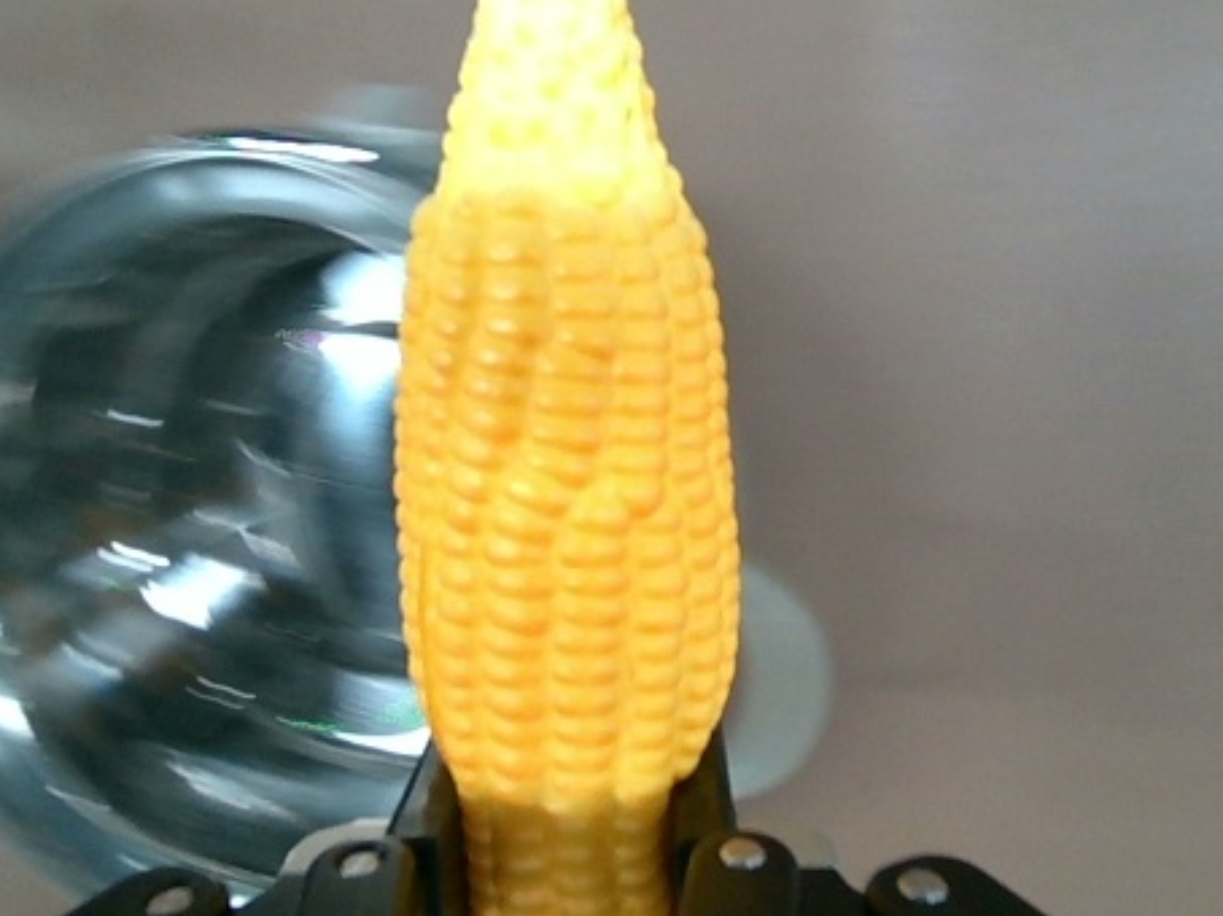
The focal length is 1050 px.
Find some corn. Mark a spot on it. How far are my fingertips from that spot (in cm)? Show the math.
Where the fingertips would meet: pixel (579, 769), depth ≈ 16.4 cm
Corn: pixel (567, 518), depth ≈ 12.2 cm
Forward = object depth - fingertip depth = 12.2 - 16.4 = -4.2 cm
Right of the fingertips ≈ 0.1 cm
Down from the fingertips ≈ -4.5 cm
Straight-line distance = sqrt(forward^2 + right^2 + down^2) = sqrt((-4.2)^2 + 0.1^2 + (-4.5)^2) = 6.2 cm
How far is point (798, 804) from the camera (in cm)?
41.0
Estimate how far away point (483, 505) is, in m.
0.12
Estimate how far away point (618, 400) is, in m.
0.12
